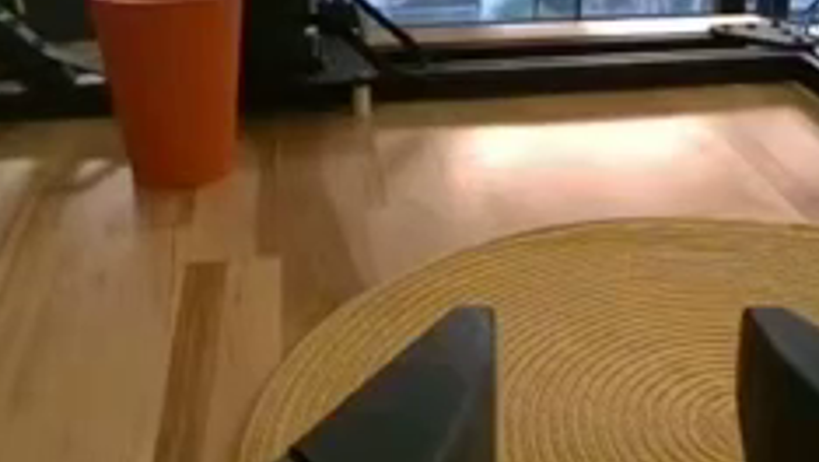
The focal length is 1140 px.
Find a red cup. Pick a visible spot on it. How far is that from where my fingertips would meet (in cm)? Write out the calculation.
Where the fingertips would meet: pixel (638, 354), depth ≈ 10.9 cm
Red cup: pixel (166, 12), depth ≈ 56.8 cm
Ahead = object depth − fingertip depth = 56.8 − 10.9 = 45.9 cm
Right of the fingertips ≈ -19.1 cm
Down from the fingertips ≈ -9.3 cm
Straight-line distance = √(ahead² + right² + down²) = √(45.9² + (-19.1)² + (-9.3)²) = 50.6 cm
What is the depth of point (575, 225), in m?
0.56
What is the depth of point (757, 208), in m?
0.59
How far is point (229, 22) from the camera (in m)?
0.60
